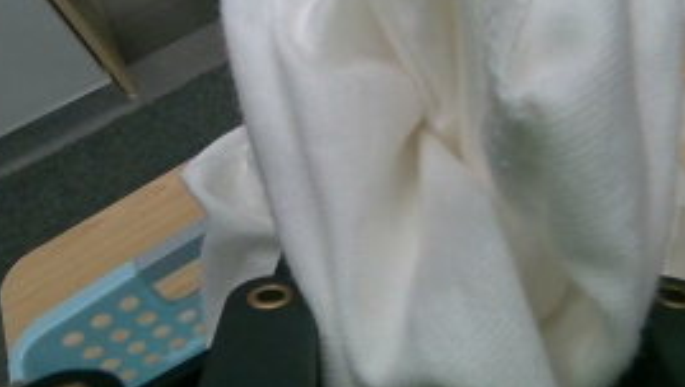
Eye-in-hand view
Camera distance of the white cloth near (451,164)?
approx. 0.072 m
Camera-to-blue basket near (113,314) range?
approx. 0.279 m
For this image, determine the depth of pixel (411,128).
approx. 0.075 m
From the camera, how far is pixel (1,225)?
approx. 1.325 m
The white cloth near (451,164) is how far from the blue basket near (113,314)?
approx. 0.251 m
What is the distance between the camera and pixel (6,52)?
approx. 1.303 m
